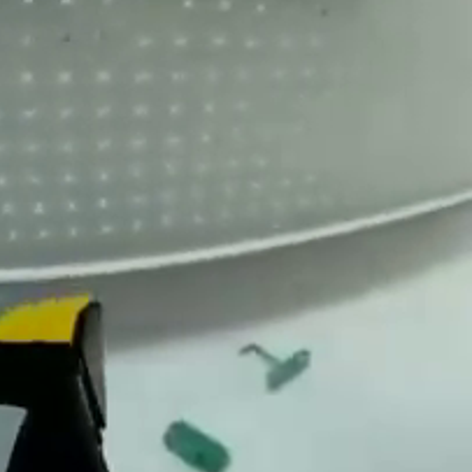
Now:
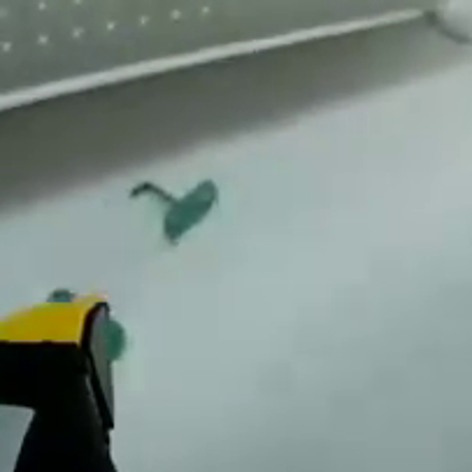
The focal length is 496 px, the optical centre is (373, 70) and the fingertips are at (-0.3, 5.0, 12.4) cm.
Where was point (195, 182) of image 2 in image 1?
[294, 349]
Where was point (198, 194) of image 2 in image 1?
[296, 358]
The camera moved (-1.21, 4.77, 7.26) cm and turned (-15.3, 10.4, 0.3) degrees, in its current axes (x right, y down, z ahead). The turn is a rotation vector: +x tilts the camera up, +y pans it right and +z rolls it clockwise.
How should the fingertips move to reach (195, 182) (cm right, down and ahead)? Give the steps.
Same point in image 1: (294, 349)
Lens distortion: too large to triangulate
Estimated depth ≈ 29.2 cm
Right of the camera ≈ -11.1 cm
Down from the camera ≈ 7.0 cm
From the fingertips = (right, down, depth) − fingertips = (-11.1, 7.0, 29.2) − (-0.3, 5.0, 12.4) = (-10.8, 2.0, 16.8) cm
Between the fingers? no
